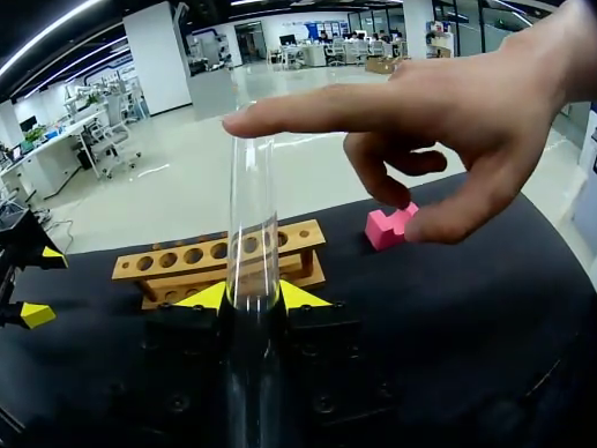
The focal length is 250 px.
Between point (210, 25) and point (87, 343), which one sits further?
point (210, 25)

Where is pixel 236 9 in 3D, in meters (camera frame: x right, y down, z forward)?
(-1.312, -5.240, 4.128)

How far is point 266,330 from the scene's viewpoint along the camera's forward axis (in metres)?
0.095

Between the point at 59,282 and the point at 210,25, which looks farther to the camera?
the point at 210,25

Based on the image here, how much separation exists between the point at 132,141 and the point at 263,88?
2.617 m

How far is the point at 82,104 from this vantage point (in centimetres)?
266.1

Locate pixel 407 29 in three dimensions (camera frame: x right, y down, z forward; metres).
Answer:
(2.958, -4.564, 4.141)

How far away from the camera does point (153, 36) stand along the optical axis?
9.899 feet

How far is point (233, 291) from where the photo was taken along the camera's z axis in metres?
0.103

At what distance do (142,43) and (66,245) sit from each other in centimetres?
419.0

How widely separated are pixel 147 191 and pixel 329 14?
6453mm

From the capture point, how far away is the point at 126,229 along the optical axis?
1590 millimetres

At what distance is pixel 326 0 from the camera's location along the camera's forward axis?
14.066ft

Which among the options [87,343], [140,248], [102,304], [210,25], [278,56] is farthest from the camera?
[278,56]

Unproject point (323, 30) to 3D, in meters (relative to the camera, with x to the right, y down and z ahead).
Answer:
(0.904, -5.022, 4.951)

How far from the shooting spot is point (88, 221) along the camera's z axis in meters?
1.673

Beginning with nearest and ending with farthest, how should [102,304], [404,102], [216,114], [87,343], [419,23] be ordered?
[404,102], [87,343], [102,304], [216,114], [419,23]

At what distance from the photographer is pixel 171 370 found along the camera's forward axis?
0.061 meters

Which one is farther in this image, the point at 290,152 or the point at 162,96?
the point at 162,96

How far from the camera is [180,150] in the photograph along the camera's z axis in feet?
8.472

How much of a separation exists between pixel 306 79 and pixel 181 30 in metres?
2.896

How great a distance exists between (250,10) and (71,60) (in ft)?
15.807

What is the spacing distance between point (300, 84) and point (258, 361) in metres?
4.807
